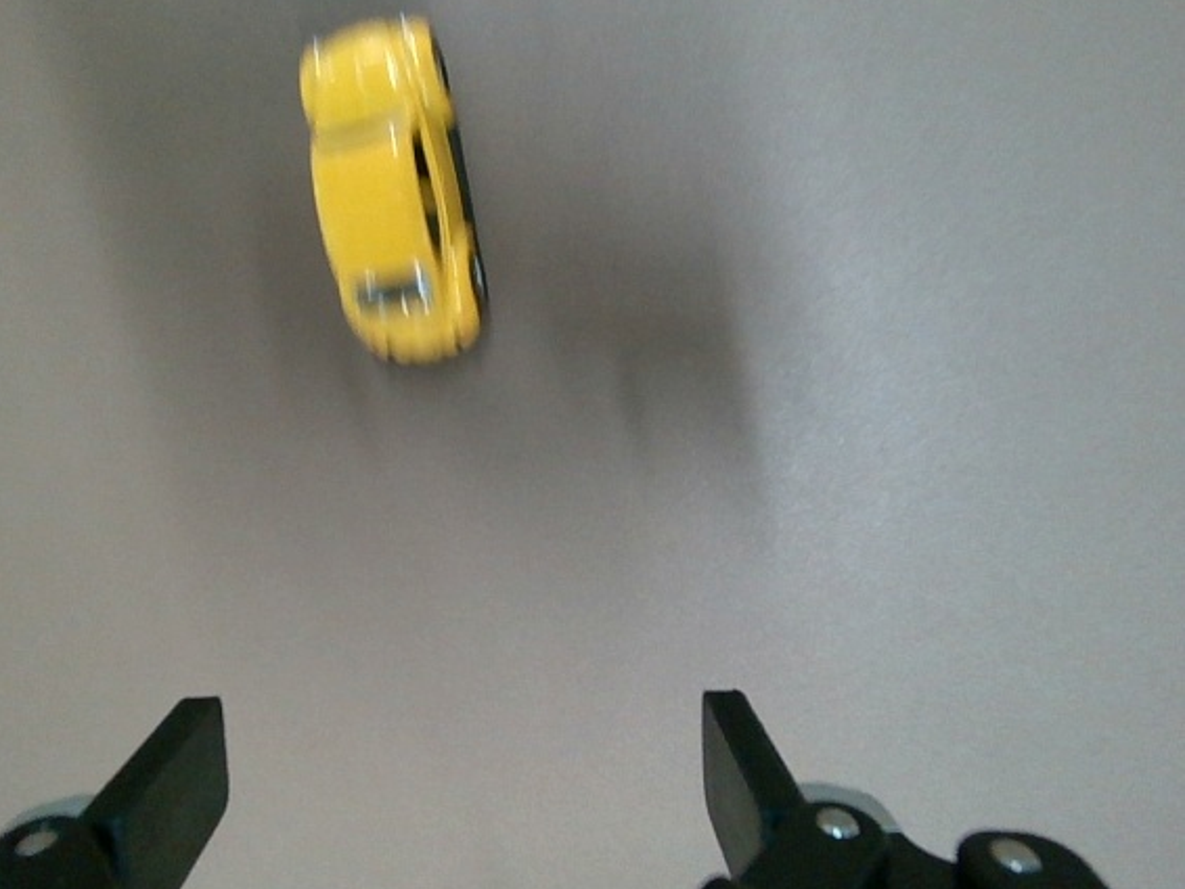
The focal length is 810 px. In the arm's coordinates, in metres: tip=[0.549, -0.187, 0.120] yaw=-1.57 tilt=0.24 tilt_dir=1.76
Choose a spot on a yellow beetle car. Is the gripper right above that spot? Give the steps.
Yellow beetle car: at (386, 155)
Where the gripper would land: (566, 527)
Error right in the image ≈ -0.045 m
Error up in the image ≈ 0.120 m
Image right, in the arm's axes = (cos(yaw), sin(yaw)) = (cos(-1.57), sin(-1.57)) = (0.001, -1.000)
Image up, in the arm's axes = (-sin(yaw), cos(yaw)) = (1.000, 0.001)
Move = error right · image right + error up · image up = -0.045 · (0.001, -1.000) + 0.120 · (1.000, 0.001) = (0.120, 0.045) m
Target = tip + move = (0.549, -0.187) + (0.120, 0.045) = (0.669, -0.142) m
Distance to move = √(0.120² + 0.045²) = 0.128 m
Lined up (within 0.02 m)? 0.128 ≥ 0.02, so no
